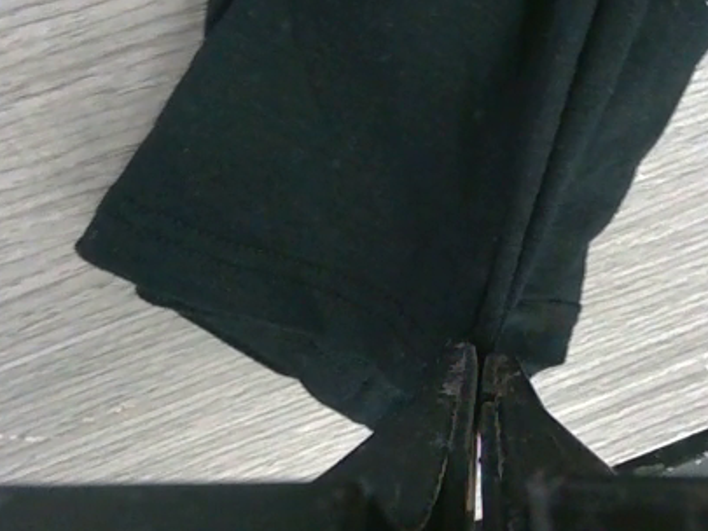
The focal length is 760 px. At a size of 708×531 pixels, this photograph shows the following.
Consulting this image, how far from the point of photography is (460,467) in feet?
0.28

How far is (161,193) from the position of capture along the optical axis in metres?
0.18

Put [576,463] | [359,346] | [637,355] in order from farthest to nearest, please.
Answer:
[637,355]
[359,346]
[576,463]

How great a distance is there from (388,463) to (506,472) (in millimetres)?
14

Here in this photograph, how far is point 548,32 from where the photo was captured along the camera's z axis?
6.57 inches

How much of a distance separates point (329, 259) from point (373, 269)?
11 mm

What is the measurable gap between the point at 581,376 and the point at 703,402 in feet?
0.15

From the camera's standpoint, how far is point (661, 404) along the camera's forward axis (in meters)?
0.23

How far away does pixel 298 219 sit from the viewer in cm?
18.3

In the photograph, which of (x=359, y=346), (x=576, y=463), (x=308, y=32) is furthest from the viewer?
(x=359, y=346)

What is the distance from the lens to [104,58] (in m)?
0.17

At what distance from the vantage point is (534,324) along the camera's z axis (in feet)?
0.65

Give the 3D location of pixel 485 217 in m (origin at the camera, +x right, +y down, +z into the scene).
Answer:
(0.032, -0.012, 0.180)

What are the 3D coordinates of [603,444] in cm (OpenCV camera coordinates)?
(7.9, 5.7, 22.9)

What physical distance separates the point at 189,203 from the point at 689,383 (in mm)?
156

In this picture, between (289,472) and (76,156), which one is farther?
(289,472)

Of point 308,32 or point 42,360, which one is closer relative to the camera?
point 308,32

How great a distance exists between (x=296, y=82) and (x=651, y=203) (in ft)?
0.32

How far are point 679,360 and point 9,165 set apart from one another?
18.3cm

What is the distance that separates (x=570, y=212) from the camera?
0.614 feet

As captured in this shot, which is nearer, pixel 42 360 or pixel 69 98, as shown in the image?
pixel 69 98

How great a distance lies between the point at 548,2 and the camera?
0.17 m

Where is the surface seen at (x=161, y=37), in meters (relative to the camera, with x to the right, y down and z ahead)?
(-0.038, -0.047, 0.164)
